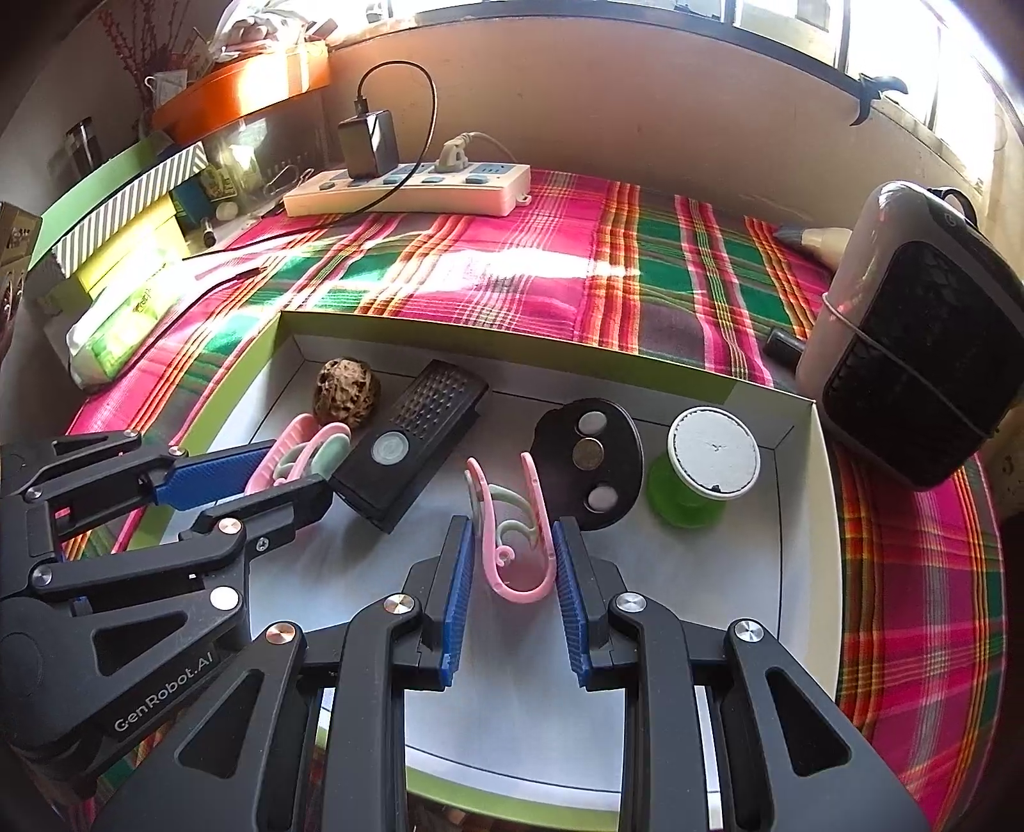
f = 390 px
**Question:** Give an estimate of the distance between the walnut at (x=346, y=388) and the power strip at (x=410, y=186). Answer in a sentence.
**Answer:** The walnut and the power strip are 23.8cm apart.

**Question:** open gripper how much for the black remote? Answer in a sentence.
**Answer:** To grasp the black remote, the gripper must open about 3.0cm.

**Question:** the power strip vs the walnut, which is further away
Answer in a sentence.
**Answer:** When the power strip and the walnut are compared by camera distance, the farther is the power strip.

